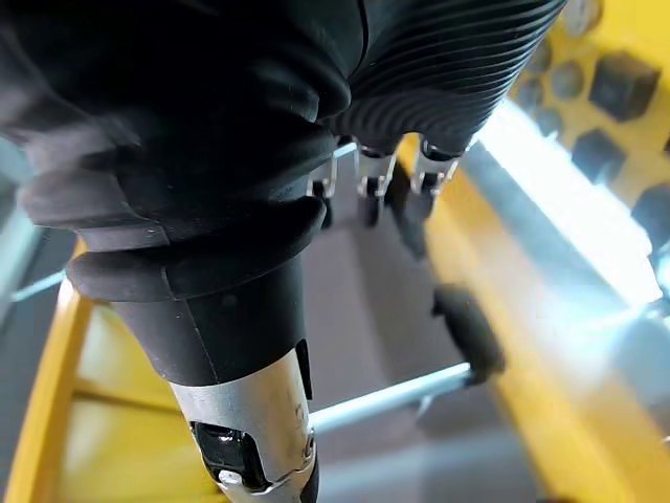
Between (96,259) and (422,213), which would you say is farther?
(422,213)

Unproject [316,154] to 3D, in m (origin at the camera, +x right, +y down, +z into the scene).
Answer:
(-0.002, -0.023, 0.067)

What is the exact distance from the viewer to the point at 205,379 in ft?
0.262

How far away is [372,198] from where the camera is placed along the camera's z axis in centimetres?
20.1

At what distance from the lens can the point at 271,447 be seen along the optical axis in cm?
9.4

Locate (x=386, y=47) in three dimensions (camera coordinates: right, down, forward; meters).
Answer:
(0.015, -0.054, 0.079)

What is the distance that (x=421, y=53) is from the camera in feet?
0.273

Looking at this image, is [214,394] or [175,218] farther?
[214,394]

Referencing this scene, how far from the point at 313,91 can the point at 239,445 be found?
0.092 m

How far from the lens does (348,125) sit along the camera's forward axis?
0.112 meters

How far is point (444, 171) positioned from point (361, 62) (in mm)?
110

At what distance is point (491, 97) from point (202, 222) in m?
0.097

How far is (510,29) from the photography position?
78 mm

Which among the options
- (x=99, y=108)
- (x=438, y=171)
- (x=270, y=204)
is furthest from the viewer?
(x=438, y=171)

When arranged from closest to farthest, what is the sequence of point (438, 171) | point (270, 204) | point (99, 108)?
1. point (99, 108)
2. point (270, 204)
3. point (438, 171)

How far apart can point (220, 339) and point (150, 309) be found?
0.017 m

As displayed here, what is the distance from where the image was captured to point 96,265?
0.202ft

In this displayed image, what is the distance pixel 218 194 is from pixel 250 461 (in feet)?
0.259

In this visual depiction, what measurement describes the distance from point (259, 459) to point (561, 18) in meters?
0.926

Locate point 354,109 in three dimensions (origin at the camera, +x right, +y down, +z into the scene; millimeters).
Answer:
(9, -51, 105)

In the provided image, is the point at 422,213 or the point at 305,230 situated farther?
the point at 422,213

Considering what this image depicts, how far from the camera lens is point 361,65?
8.1 cm

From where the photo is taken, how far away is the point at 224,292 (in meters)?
0.068
